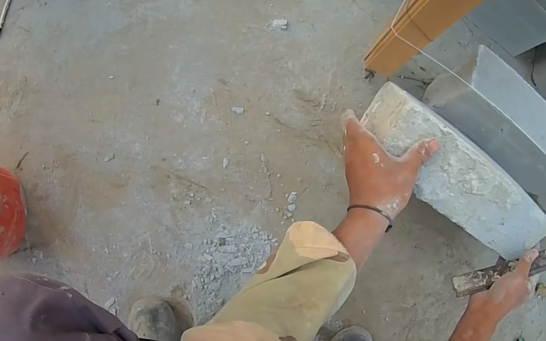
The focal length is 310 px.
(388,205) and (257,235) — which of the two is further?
(257,235)

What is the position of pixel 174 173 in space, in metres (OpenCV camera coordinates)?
(-0.171, 0.003, 0.519)

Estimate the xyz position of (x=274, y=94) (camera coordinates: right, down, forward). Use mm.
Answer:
(2, -136, 539)

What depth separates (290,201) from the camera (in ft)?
1.724

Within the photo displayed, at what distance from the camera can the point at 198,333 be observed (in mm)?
228

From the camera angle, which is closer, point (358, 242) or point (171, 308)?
point (358, 242)

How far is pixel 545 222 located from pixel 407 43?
0.348 metres

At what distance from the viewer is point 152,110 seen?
52.4cm

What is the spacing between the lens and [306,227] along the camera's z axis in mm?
286

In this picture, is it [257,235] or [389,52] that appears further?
[257,235]

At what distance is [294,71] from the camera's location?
0.545m

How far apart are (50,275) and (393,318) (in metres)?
0.712

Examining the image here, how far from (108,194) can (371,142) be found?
454 millimetres

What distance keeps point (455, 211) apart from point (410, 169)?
123mm

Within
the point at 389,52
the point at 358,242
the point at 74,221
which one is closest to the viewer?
the point at 358,242

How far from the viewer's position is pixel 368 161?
1.046 feet

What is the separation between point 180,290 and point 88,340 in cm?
36.1

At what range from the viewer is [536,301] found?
0.555 meters

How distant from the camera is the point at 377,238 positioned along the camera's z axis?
290 millimetres

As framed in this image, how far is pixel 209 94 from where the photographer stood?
53.3 centimetres

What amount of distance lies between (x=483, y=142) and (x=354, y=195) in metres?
0.371

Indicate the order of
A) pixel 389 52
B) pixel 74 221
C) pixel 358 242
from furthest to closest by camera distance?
pixel 74 221 → pixel 389 52 → pixel 358 242

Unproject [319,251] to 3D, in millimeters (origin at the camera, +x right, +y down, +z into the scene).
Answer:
(41, 73, 268)
